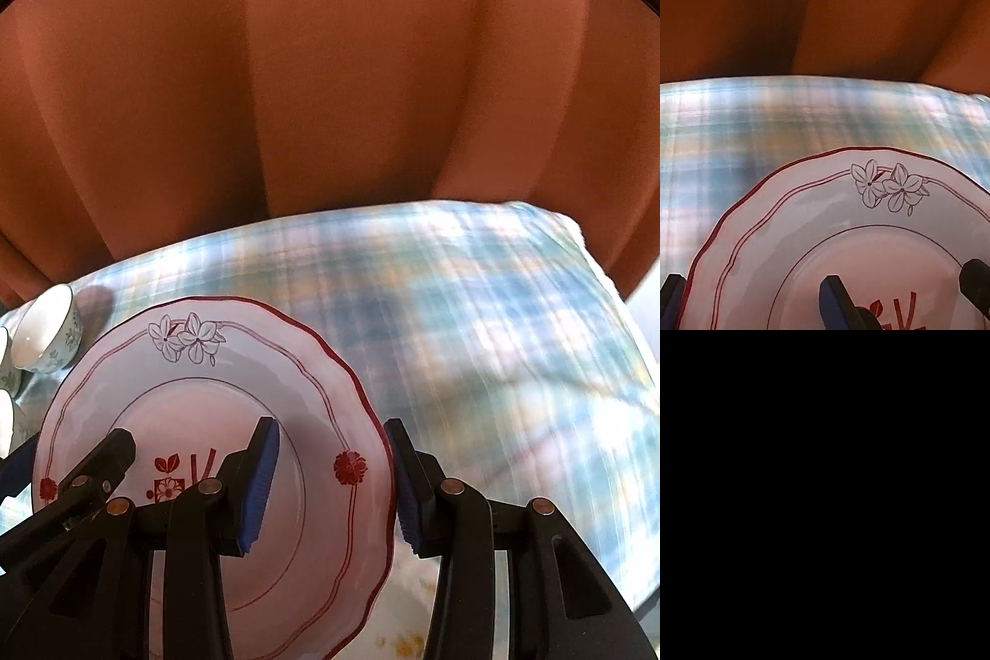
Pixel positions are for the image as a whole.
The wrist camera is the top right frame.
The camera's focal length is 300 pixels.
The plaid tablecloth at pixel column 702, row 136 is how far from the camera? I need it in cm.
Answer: 33.0cm
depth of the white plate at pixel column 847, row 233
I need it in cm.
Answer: 13.8cm
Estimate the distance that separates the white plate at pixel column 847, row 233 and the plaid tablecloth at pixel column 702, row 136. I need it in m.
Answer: 0.255m
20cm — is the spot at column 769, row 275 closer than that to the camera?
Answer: yes
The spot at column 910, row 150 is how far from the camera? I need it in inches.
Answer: 15.6in
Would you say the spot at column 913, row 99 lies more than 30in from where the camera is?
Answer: no
